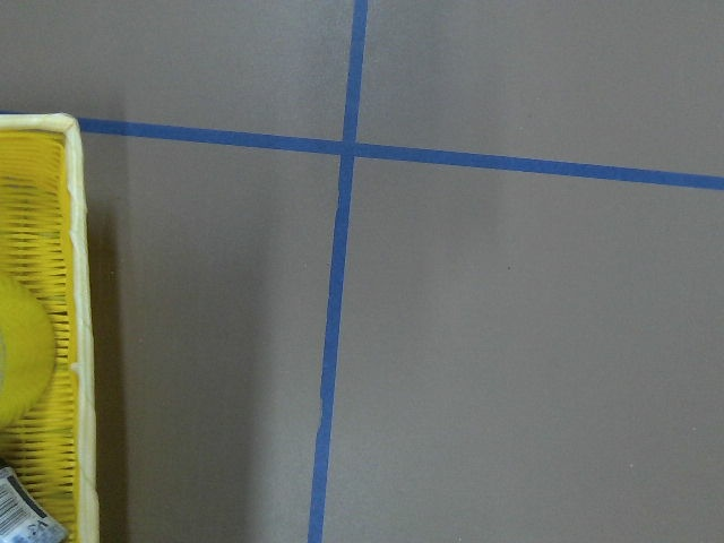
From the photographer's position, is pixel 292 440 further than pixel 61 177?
Yes

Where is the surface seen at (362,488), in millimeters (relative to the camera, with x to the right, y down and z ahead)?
(0, 160, 381)

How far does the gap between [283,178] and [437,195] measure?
0.377 ft

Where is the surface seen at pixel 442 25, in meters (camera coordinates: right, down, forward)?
(0.061, -0.185, 0.396)

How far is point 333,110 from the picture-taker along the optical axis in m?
0.388

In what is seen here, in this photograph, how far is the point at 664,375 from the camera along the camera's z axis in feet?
1.306

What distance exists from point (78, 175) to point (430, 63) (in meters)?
0.256

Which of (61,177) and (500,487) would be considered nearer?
(61,177)

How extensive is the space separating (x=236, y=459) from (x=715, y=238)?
399 mm

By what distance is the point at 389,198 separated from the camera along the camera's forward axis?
388 mm

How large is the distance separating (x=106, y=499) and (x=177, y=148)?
25.5 cm

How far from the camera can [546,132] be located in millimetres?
398

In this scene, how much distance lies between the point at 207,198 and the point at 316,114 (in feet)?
0.331

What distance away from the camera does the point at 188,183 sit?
0.378 meters

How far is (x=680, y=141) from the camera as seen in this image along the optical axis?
15.93 inches

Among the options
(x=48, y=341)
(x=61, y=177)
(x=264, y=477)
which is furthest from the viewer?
(x=264, y=477)

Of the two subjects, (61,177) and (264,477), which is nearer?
(61,177)

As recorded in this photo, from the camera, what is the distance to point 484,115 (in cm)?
39.5

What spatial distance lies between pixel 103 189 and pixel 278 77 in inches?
5.92

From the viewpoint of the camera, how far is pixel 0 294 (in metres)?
0.330

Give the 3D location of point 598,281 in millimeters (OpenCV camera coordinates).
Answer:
(180, 9, 397)

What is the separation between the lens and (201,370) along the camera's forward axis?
1.229 ft

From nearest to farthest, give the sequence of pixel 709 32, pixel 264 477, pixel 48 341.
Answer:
pixel 48 341 → pixel 264 477 → pixel 709 32
